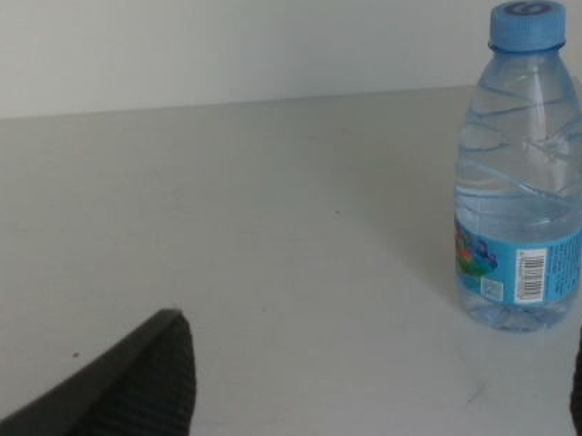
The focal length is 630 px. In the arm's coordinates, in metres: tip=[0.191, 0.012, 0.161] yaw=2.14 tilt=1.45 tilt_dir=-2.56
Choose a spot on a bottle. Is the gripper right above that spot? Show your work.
Bottle: at (522, 169)
Where the gripper would land: below the image
Gap right in the image ≈ 0.068 m
Gap up in the image ≈ 0.176 m
Image right, in the arm's axes = (cos(yaw), sin(yaw)) = (cos(2.14), sin(2.14)) = (-0.539, 0.842)
Image up, in the arm's axes = (-sin(yaw), cos(yaw)) = (-0.842, -0.539)
Move = gap right × image right + gap up × image up = 0.068 × (-0.539, 0.842) + 0.176 × (-0.842, -0.539) = (-0.185, -0.038) m
Target = tip + move = (0.191, 0.012) + (-0.185, -0.038) = (0.006, -0.026) m
Distance to move = √((-0.185)² + (-0.038)²) = 0.189 m
Lined up (within 0.02 m)? 0.189 ≥ 0.02, so no
